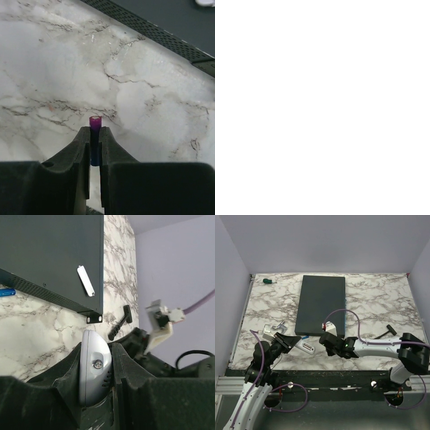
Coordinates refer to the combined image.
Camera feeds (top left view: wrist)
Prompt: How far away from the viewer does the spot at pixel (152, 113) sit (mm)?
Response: Approximately 178 millimeters.

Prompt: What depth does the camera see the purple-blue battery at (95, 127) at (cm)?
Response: Approximately 13.6 centimeters.

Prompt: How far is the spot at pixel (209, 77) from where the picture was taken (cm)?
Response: Approximately 16.7 centimeters.

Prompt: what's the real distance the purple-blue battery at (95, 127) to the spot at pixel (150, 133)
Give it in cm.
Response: Approximately 7.1 centimeters.

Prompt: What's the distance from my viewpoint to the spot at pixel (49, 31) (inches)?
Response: Approximately 6.7 inches.

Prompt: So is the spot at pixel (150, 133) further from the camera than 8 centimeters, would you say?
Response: Yes.

